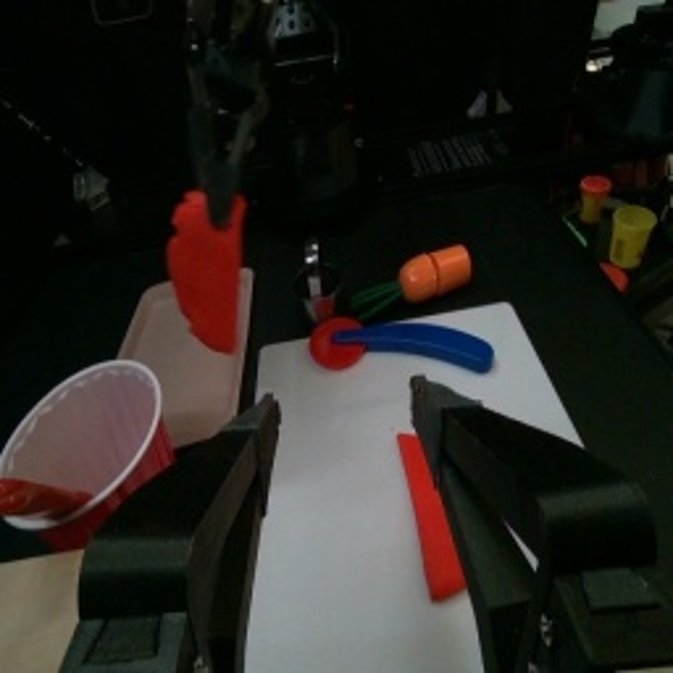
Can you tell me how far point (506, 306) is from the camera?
1.588 ft

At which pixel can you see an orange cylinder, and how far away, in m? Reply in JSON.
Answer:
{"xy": [429, 269], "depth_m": 0.499}

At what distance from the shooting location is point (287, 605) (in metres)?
0.315

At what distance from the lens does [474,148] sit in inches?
33.37

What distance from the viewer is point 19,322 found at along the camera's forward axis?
0.611 metres

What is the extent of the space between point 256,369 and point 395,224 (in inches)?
11.23

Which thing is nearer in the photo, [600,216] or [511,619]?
[511,619]

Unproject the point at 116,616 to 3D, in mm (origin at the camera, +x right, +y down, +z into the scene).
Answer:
(-37, 35, 69)

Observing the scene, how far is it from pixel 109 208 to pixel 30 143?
14.3 cm

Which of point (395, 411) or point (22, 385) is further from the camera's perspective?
point (22, 385)

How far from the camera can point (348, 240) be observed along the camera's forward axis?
0.624 meters

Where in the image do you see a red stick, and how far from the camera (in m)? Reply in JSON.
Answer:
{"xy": [429, 516], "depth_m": 0.328}

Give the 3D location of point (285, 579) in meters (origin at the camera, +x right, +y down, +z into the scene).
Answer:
(-0.042, 0.144, 0.327)

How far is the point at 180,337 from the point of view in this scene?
20.86 inches

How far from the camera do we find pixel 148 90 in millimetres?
791

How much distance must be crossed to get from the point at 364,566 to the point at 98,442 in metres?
0.223

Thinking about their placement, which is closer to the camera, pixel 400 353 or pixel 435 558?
pixel 435 558

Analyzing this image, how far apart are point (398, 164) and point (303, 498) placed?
61.4cm

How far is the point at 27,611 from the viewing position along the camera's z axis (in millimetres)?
203
